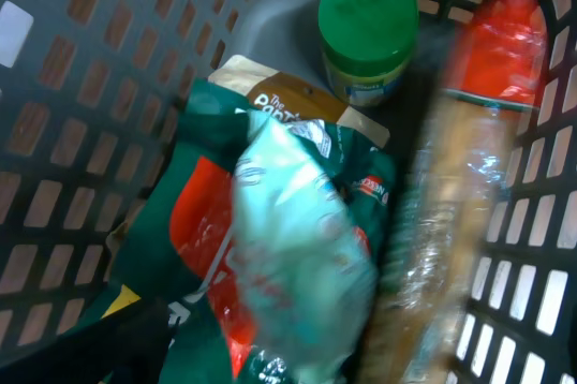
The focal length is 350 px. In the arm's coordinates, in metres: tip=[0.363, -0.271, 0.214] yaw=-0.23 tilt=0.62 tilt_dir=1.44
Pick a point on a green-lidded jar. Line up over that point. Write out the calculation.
Green-lidded jar: pixel (369, 27)
Where the gripper would land: (347, 283)
Offset right in the image ≈ 0.013 m
Offset up in the image ≈ 0.158 m
Image right, in the arm's axes = (cos(yaw), sin(yaw)) = (cos(-0.23), sin(-0.23)) = (0.974, -0.228)
Image up, in the arm's axes = (-sin(yaw), cos(yaw)) = (0.228, 0.974)
Move = offset right · image right + offset up · image up = 0.013 · (0.974, -0.228) + 0.158 · (0.228, 0.974) = (0.049, 0.151) m
Target = tip + move = (0.363, -0.271) + (0.049, 0.151) = (0.412, -0.120) m
Length of the move = √(0.049² + 0.151²) = 0.159 m
Lined up before moving (within 0.02 m)? 0.159 ≥ 0.02, so no
